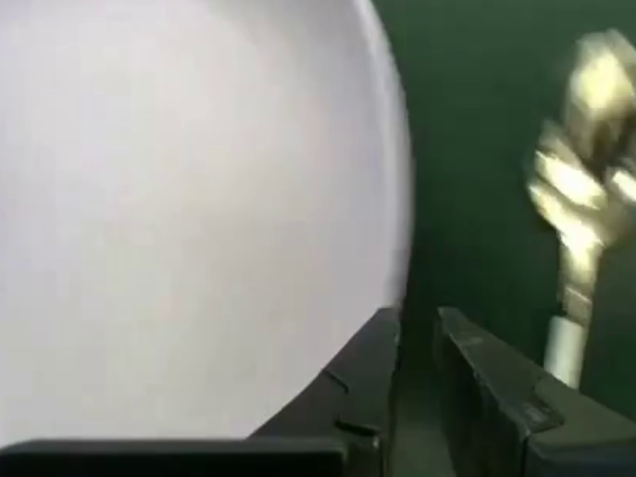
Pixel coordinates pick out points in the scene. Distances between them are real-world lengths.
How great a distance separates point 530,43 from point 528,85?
1.4 cm

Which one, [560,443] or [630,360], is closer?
[560,443]

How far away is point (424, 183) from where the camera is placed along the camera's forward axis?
160mm

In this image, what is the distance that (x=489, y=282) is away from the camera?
0.15 metres

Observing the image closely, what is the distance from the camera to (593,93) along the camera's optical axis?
149 mm

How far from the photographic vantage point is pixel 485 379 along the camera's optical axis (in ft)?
0.24

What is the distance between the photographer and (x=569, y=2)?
0.516ft

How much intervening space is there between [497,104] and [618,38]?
0.137ft

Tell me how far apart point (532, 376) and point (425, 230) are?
0.09 meters

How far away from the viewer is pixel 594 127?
0.487 feet

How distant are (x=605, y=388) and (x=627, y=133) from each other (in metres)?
0.08

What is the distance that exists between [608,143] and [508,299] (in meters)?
0.06

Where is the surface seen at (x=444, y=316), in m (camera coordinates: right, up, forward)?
(0.025, -0.016, 0.099)

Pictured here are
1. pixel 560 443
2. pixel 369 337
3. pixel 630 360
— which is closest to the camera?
pixel 560 443

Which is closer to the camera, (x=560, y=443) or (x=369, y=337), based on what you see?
(x=560, y=443)

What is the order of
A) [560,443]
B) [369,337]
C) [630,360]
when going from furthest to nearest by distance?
1. [630,360]
2. [369,337]
3. [560,443]

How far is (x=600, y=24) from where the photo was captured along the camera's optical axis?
152 millimetres

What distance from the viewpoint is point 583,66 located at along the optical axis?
0.15m

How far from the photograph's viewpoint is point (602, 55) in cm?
15.0

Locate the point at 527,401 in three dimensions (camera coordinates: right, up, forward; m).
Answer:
(0.028, -0.022, 0.064)

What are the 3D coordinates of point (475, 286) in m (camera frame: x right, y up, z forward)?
(0.049, -0.015, 0.154)

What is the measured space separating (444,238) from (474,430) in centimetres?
8.8
